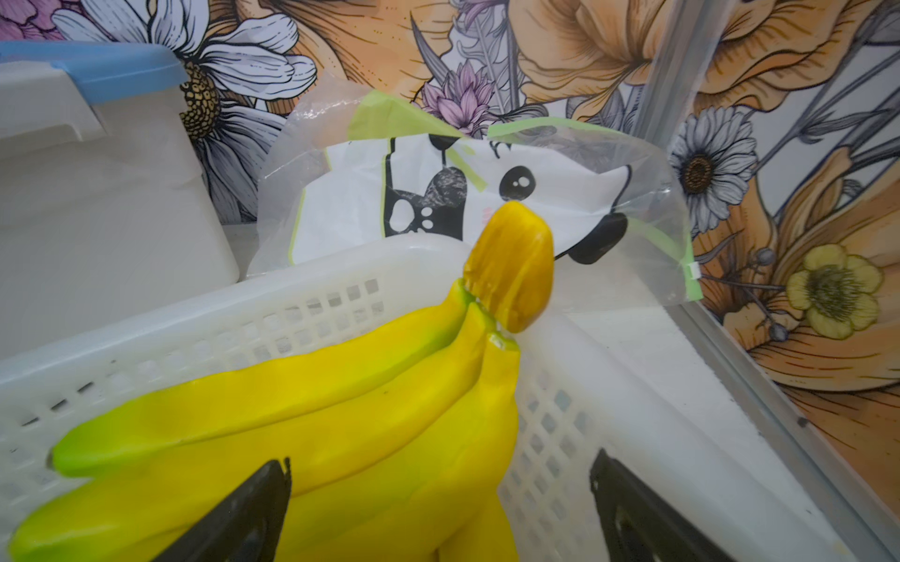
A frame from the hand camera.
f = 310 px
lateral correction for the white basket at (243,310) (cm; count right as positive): -10.4
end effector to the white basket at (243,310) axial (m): 0.079
